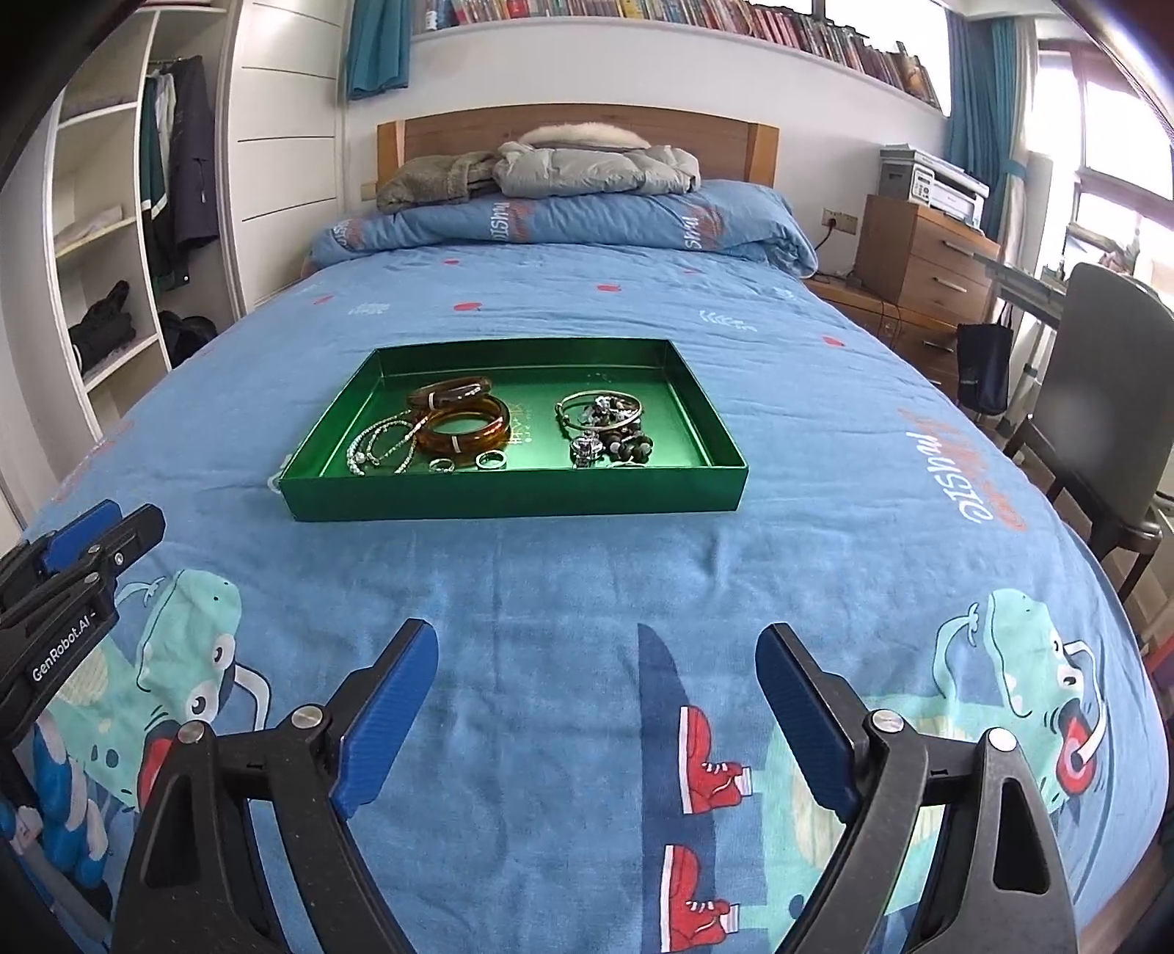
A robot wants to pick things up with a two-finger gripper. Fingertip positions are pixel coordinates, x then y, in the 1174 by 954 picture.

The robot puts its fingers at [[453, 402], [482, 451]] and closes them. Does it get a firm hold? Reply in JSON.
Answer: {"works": true}

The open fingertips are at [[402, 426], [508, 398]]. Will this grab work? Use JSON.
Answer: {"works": true}

